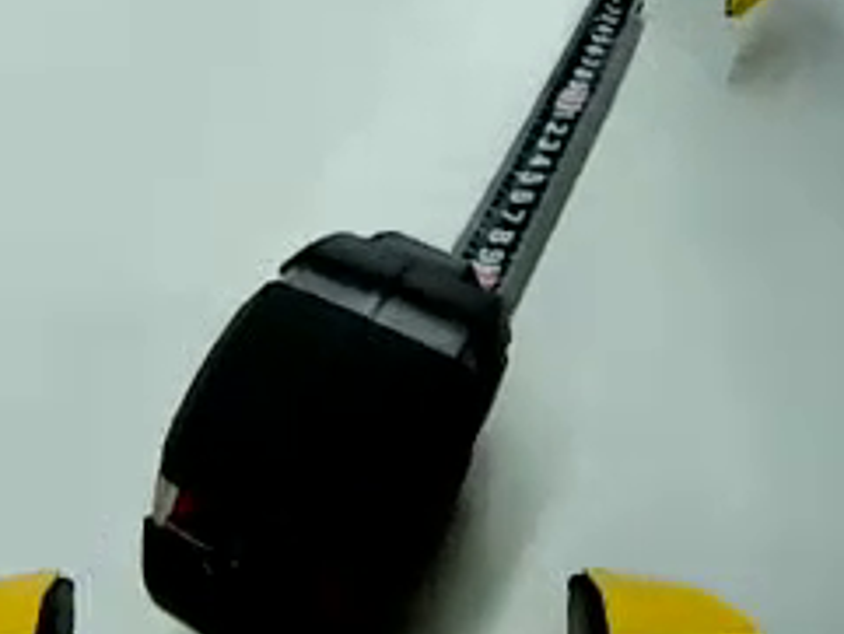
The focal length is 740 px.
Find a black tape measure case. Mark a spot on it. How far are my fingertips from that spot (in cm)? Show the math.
Where the fingertips would meet: pixel (368, 588), depth: about 11.6 cm
Black tape measure case: pixel (341, 397), depth: about 10.4 cm
Ahead = object depth - fingertip depth = 10.4 - 11.6 = -1.2 cm
Right of the fingertips: about -0.4 cm
Down from the fingertips: about -3.6 cm
Straight-line distance = sqrt(ahead^2 + right^2 + down^2) = sqrt((-1.2)^2 + (-0.4)^2 + (-3.6)^2) = 3.8 cm
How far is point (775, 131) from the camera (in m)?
0.29
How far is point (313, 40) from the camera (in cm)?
30.5
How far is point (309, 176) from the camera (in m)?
0.25
